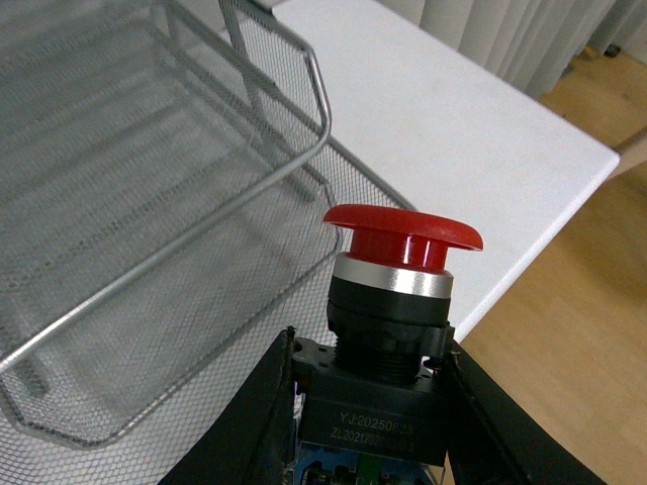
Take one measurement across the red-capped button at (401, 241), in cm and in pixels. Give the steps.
Real size ≈ 1.2 cm
Opposite edges: (397, 266), (407, 211)
Apparent size = √((407 - 397)² + (266 - 211)²) = 56 px
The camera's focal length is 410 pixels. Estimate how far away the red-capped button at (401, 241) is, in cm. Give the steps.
Distance from the camera = focal length · real size / apparent size = 410 · 1.2 / 56 = 8.8 cm
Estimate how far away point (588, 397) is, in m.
1.060
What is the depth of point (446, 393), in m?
0.087
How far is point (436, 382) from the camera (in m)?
0.092
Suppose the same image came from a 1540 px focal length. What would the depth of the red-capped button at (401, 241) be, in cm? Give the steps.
Distance from the camera = focal length · real size / apparent size = 1540 · 1.2 / 56 = 33.0 cm
